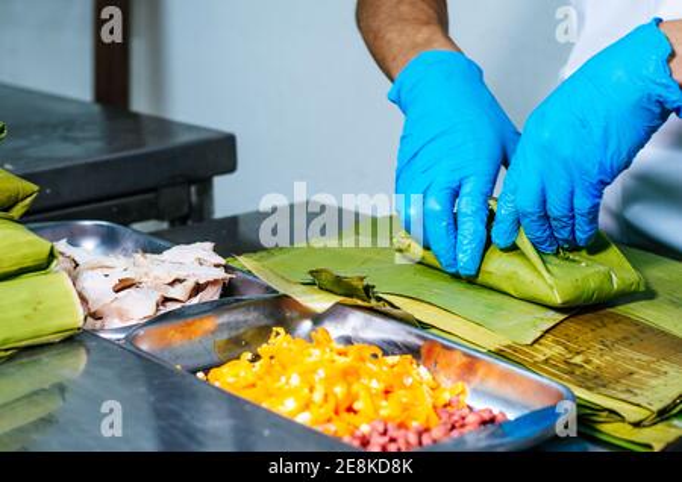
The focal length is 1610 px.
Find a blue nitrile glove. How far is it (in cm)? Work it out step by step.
Pixel: (449, 155)
Edge pixels: (444, 50), (455, 272)
Size in the image = √((455 - 444)² + (272 - 50)²) = 222 px
Physical size ≈ 18.4 cm
Distance = focal length × physical size / size in the image = 1610 × 18.4 / 222 = 133.4 cm
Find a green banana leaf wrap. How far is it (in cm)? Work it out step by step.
Pixel: (546, 273)
Edge pixels: (397, 249), (643, 282)
Size in the image = √((643 - 397)² + (282 - 249)²) = 248 px
Physical size ≈ 19.2 cm
Distance = focal length × physical size / size in the image = 1610 × 19.2 / 248 = 124.6 cm
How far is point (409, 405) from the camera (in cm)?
105.7
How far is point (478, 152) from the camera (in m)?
1.316
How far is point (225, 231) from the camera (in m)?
1.482
